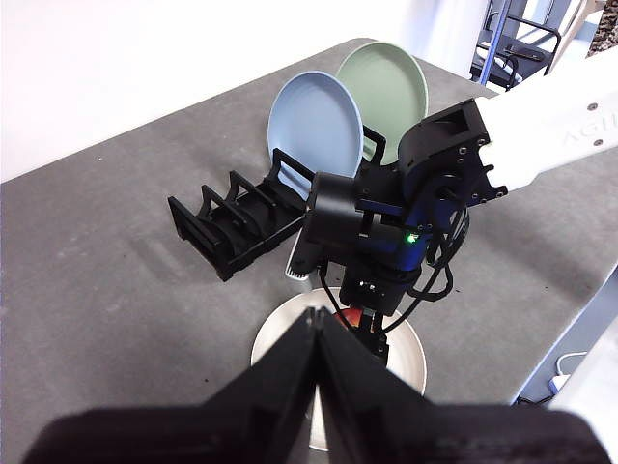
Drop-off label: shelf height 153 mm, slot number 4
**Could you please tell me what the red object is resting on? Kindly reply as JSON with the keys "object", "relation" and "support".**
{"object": "red object", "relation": "on", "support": "white plate"}

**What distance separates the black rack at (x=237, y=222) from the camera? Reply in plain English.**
657 millimetres or so.

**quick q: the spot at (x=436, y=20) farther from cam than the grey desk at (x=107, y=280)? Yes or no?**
Yes.

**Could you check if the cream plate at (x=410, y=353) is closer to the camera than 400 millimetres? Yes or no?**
No.

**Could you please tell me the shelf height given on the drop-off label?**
153 mm

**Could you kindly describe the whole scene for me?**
A grey table stands against a white surface, with a black rack holding a blue plate and a green plate. In front of it, a white and black robot arm is positioned over a pale plate with something red on it. Dark gripper fingers are visible at the bottom edge of the view.

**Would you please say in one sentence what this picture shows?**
A robot arm with a dark gripper reaches over a plate on a grey tabletop, near a black rack holding other plates.

